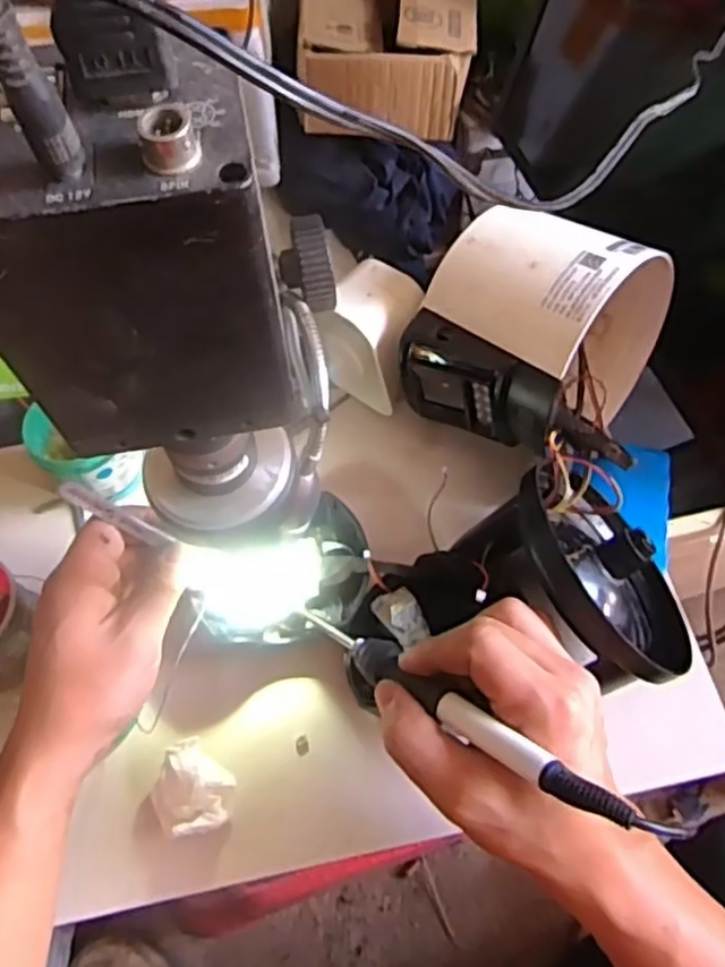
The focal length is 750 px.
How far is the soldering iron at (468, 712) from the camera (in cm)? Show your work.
Edge pixels: (300, 610), (666, 842)
Real size parallel to the image plane: about 18.8 cm
Size in pixels = sqrt((666 - 300)^2 + (842 - 610)^2) = 433 px
Distance = focal length * real size / size in pixels = 750 * 18.8 / 433 = 32.6 cm
